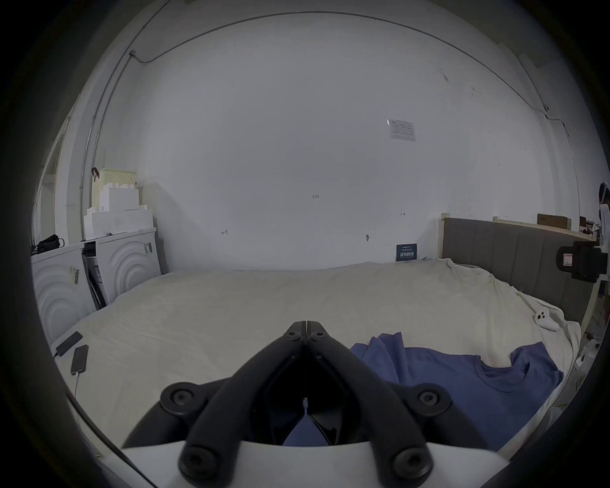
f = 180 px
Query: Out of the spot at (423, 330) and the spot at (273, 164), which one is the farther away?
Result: the spot at (273, 164)
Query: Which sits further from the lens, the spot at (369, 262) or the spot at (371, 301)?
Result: the spot at (369, 262)
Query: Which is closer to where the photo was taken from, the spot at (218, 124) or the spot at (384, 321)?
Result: the spot at (384, 321)
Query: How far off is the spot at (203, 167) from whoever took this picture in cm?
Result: roughly 110 cm
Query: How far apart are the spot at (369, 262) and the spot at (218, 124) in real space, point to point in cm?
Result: roughly 149 cm
